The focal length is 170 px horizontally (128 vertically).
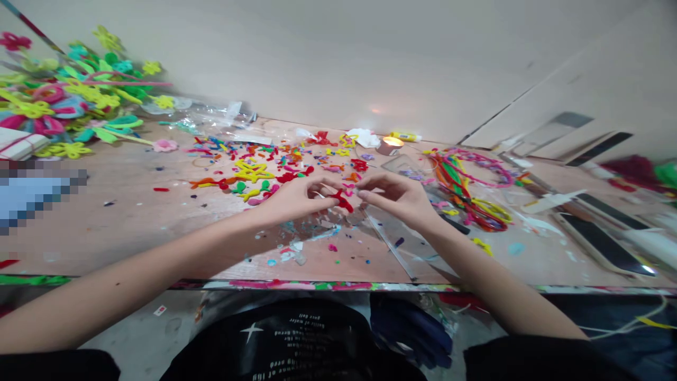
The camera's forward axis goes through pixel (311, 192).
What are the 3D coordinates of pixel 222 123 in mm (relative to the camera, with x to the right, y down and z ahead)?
(-234, -241, 442)

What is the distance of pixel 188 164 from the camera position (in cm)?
33.8

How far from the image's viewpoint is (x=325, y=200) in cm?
21.0

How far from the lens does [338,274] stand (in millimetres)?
232

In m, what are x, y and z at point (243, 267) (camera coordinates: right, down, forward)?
(-0.088, 0.127, 0.217)

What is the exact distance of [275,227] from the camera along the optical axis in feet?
0.87

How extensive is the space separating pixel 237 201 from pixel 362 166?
30.6 centimetres

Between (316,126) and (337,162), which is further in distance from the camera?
(316,126)

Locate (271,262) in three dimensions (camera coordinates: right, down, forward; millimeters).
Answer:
(-54, 125, 227)

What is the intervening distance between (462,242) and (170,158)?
20.33 inches

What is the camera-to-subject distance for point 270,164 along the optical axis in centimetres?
37.9

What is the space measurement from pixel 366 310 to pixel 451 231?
0.42m

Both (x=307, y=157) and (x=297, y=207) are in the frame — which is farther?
(x=307, y=157)

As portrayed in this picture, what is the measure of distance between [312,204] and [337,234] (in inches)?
4.39

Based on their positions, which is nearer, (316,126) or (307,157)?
(307,157)

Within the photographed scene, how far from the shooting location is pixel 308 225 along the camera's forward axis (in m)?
0.28

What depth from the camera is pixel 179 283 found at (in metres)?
0.20

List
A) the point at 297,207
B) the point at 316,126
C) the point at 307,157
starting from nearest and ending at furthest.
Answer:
the point at 297,207, the point at 307,157, the point at 316,126

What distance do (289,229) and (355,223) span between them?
117 millimetres

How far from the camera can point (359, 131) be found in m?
0.53

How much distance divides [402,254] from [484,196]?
0.34m

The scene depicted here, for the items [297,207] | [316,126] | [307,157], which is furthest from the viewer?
[316,126]

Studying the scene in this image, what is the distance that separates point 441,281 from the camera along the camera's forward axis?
24.9 centimetres
